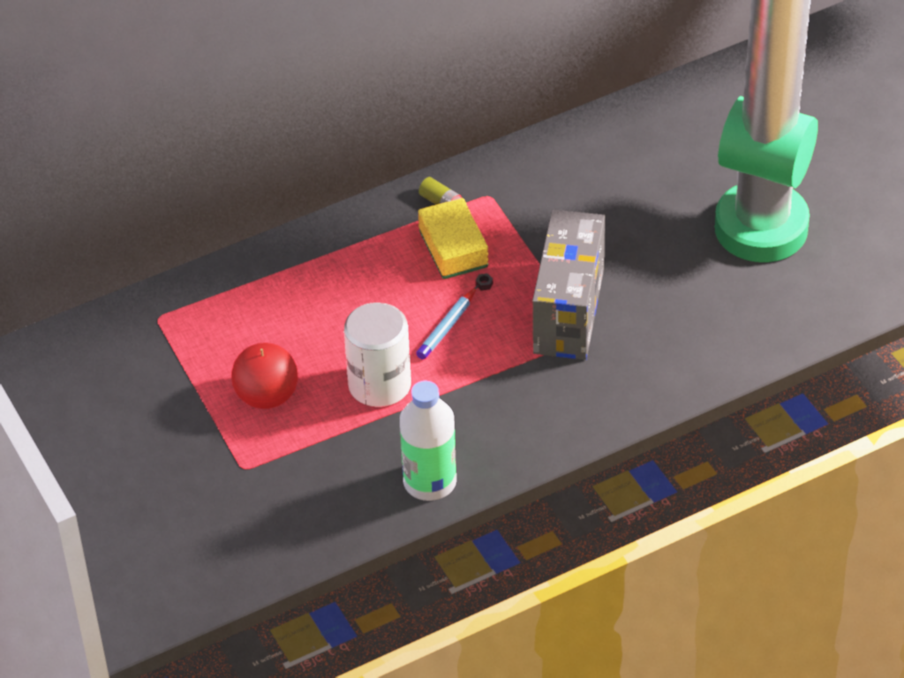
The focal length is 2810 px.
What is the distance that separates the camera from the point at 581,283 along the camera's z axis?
333.3 centimetres

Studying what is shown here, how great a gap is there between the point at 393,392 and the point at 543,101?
0.799 m

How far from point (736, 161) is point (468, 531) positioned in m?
1.170

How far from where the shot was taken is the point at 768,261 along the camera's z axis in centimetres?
347.7

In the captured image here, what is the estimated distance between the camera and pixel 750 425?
451.8 cm

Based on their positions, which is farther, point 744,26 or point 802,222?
point 744,26

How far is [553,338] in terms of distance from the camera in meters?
3.362

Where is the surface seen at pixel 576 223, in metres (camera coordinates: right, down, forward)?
(0.150, -0.139, 3.399)

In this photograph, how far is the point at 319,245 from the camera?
3522 millimetres

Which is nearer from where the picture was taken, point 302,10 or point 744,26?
point 302,10

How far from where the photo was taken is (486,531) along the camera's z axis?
4389mm

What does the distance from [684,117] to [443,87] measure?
38.0 centimetres

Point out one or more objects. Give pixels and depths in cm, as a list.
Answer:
- nut [484,278]: 346.8 cm
- marker [445,325]: 340.6 cm

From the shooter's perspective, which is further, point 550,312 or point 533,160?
point 533,160

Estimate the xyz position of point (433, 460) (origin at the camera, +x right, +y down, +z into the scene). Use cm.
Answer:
(-2.1, 13.8, 319.3)

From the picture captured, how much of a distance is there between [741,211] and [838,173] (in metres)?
0.185

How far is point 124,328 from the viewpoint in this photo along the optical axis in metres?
3.438

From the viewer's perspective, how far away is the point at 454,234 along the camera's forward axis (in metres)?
3.474
